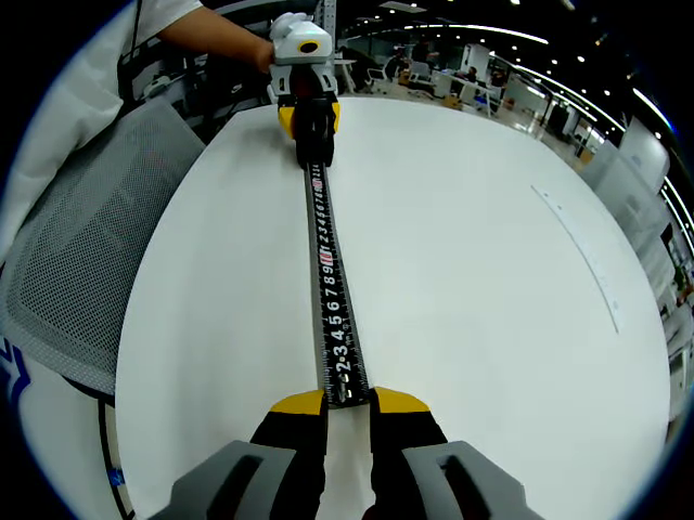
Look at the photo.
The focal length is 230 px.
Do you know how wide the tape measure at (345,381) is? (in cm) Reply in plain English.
Just about 2.4 centimetres.
